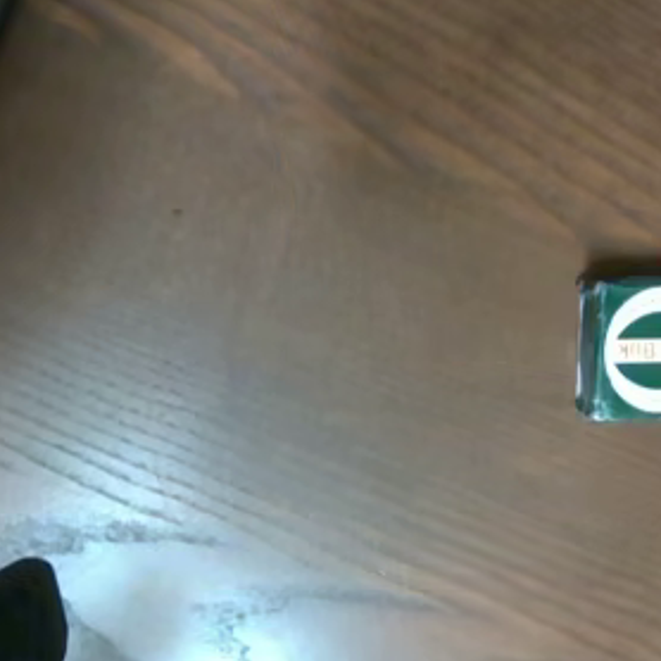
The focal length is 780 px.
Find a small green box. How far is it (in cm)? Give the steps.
Location: (652, 319)
Edges: (651, 279), (651, 419)
Size in the image = 419 - 279 = 140 px
Actual size ≈ 6.3 cm
Distance = focal length * actual size / size in the image = 780 * 6.3 / 140 = 35.1 cm
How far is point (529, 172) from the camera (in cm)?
35.5
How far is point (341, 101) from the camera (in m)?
0.338
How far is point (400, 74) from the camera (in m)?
0.342
